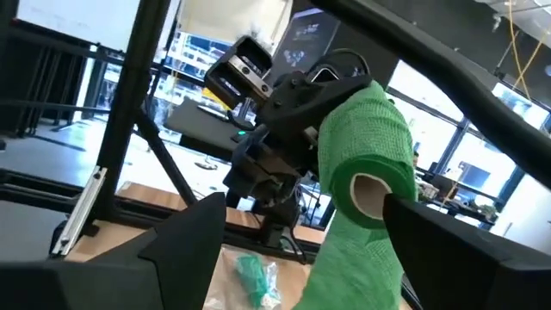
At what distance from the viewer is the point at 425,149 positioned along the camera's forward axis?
3.46m

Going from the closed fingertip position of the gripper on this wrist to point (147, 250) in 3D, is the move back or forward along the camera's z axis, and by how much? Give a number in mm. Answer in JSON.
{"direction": "back", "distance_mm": 46}

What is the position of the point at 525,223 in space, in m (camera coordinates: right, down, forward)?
(2.799, 0.773, 3.164)

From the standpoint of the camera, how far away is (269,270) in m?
0.53

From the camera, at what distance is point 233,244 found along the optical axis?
0.60m

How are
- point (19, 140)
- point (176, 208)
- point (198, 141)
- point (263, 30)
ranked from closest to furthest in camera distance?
point (176, 208), point (198, 141), point (19, 140), point (263, 30)

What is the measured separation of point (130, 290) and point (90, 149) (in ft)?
9.34

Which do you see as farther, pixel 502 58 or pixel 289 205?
pixel 502 58

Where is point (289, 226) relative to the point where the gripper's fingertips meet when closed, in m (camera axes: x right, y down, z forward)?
(0.010, 0.140, 0.524)

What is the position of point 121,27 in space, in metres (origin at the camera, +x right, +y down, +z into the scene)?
(-1.385, -1.115, 2.411)

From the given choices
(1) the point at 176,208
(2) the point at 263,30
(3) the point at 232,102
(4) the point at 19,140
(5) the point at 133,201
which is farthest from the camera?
(2) the point at 263,30

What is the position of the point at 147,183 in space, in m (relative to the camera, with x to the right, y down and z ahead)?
(-0.879, 0.185, 1.837)

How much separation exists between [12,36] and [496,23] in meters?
4.62

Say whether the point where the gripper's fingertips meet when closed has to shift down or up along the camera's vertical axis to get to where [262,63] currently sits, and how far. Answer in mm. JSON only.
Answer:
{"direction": "up", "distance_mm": 99}

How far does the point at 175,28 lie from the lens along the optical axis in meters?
3.01

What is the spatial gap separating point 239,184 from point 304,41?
0.96 meters

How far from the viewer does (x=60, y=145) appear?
2251mm

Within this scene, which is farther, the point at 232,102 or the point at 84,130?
the point at 84,130

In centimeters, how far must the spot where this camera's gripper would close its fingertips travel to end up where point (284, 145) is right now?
13.8

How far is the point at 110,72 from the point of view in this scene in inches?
109.37

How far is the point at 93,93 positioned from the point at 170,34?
99.8 centimetres

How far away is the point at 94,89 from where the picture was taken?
8.799 ft

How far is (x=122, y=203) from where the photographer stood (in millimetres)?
572

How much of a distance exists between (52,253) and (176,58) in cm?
306.1

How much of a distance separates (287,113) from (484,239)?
0.16 metres

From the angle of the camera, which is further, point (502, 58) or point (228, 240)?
point (502, 58)

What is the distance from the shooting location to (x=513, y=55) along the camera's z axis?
3370 mm
